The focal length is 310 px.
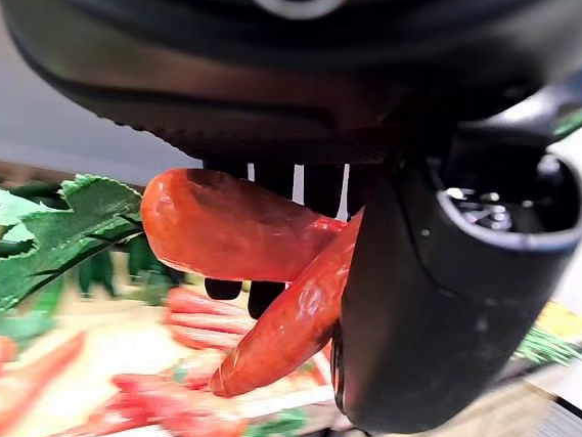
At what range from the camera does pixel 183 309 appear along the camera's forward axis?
40.8 cm

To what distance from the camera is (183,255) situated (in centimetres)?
9.8

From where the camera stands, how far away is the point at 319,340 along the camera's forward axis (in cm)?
9.1

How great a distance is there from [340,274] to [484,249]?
4.2cm

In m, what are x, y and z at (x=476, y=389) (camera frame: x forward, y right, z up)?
(0.061, 0.038, -0.035)

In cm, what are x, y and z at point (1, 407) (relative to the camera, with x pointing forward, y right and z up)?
(24.1, -22.9, -15.0)

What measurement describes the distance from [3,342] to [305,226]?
0.35 metres

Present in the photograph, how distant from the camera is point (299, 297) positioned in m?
0.09

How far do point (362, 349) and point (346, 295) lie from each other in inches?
0.50

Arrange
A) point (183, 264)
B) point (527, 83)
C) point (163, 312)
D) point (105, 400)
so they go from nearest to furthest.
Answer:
1. point (527, 83)
2. point (183, 264)
3. point (105, 400)
4. point (163, 312)

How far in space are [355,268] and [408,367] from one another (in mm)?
23

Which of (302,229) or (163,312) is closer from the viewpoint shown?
(302,229)

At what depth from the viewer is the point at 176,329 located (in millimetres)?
383

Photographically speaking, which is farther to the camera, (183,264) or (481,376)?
(183,264)

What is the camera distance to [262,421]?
294mm

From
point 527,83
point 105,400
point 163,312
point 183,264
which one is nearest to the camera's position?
point 527,83

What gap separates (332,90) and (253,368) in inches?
3.83

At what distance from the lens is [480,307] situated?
49mm

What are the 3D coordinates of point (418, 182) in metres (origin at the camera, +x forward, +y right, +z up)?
(0.050, 0.021, 0.006)

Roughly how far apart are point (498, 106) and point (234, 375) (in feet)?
0.39

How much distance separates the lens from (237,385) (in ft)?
0.39

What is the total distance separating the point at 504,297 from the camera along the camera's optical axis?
4.8 cm

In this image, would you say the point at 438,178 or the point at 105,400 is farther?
the point at 105,400
